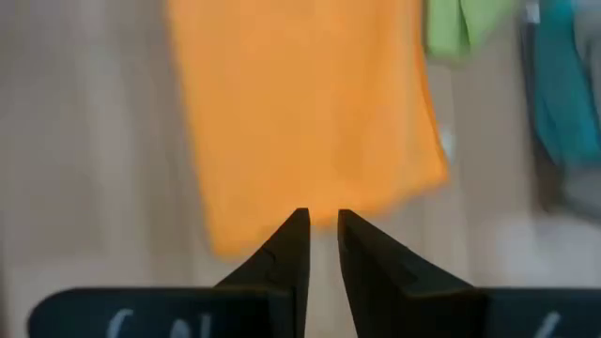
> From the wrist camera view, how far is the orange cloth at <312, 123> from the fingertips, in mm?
Around 124 millimetres, I'd say.
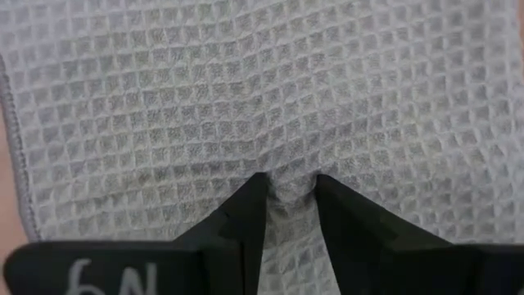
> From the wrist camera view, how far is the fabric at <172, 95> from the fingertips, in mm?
Around 60 millimetres, I'd say.
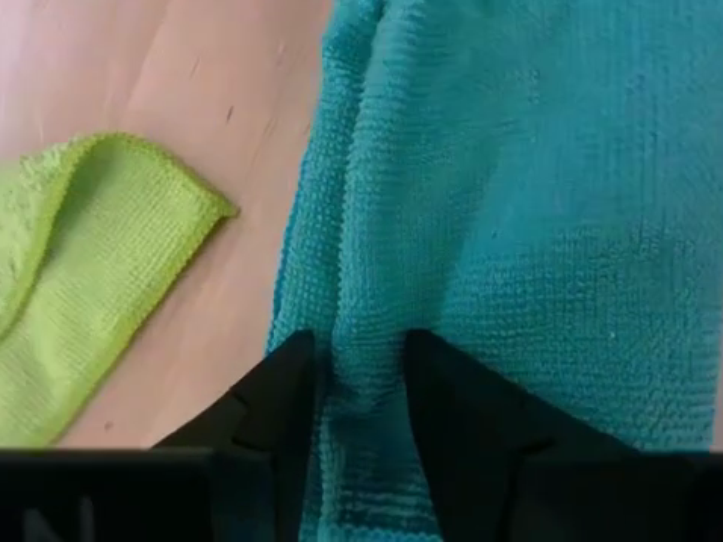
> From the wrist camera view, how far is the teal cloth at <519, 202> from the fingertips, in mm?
Around 48 millimetres, I'd say.
